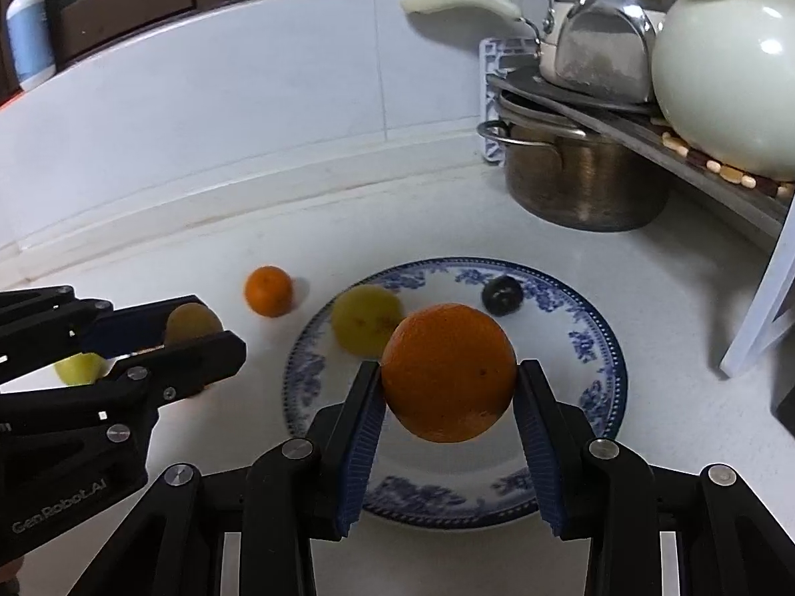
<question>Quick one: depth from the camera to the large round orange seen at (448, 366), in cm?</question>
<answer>Around 10 centimetres.</answer>
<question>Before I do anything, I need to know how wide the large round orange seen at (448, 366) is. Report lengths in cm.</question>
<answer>Best guess: 3 centimetres.</answer>
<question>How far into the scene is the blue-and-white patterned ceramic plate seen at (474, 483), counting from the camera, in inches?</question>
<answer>About 7 inches.</answer>
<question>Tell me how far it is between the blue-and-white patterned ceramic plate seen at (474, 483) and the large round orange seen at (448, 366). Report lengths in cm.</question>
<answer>Roughly 13 centimetres in a straight line.</answer>
